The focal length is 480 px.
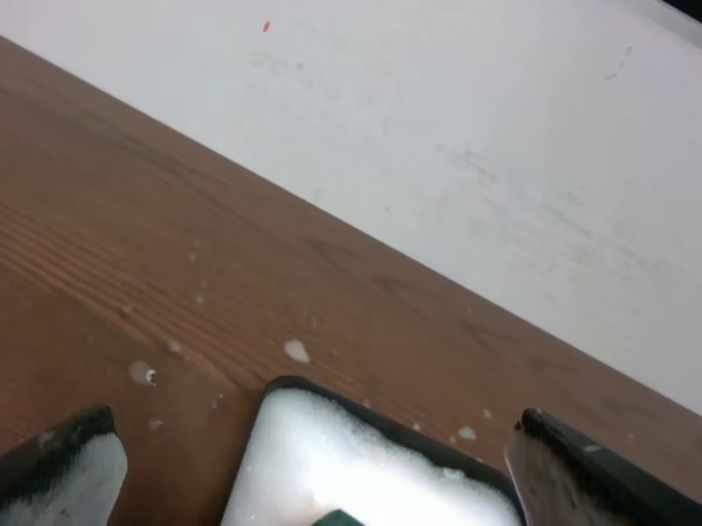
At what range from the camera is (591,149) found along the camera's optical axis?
0.548m

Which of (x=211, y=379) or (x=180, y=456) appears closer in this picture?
(x=180, y=456)

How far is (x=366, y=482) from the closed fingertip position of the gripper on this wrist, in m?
0.191

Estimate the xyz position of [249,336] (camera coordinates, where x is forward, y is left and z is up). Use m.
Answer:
(0.358, 0.078, -0.056)

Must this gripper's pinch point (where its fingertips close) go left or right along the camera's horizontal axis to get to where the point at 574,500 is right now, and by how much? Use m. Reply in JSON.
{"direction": "right", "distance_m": 0.044}

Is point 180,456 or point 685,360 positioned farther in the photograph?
point 685,360

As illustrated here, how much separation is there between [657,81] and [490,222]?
219 millimetres

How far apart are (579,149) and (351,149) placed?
0.257 metres

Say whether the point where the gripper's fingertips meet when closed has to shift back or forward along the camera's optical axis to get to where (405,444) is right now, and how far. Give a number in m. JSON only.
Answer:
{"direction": "forward", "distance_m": 0.206}

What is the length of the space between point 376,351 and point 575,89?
0.356m

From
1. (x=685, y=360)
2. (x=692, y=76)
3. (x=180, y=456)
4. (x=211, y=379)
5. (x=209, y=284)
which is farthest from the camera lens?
(x=685, y=360)

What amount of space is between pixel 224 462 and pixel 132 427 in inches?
2.17

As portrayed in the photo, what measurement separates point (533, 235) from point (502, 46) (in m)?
0.223

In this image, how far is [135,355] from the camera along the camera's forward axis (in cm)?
29.1

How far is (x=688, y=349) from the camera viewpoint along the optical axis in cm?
64.0

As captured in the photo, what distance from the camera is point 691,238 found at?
579 mm

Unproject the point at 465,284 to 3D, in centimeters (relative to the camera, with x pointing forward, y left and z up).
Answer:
(63.7, -14.9, -2.8)

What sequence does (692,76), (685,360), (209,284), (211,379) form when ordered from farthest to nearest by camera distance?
1. (685,360)
2. (692,76)
3. (209,284)
4. (211,379)

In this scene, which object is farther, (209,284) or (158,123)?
(158,123)

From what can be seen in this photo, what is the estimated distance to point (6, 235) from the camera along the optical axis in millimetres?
315

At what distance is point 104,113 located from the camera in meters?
0.534

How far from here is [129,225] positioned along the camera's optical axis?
0.391m

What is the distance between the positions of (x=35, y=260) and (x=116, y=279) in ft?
0.175

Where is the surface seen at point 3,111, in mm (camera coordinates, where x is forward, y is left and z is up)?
(435, 338, 147)

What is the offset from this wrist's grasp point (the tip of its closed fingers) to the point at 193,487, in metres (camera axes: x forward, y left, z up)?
(0.150, 0.076, -0.085)

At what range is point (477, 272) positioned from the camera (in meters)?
0.628

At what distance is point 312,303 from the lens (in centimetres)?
43.7
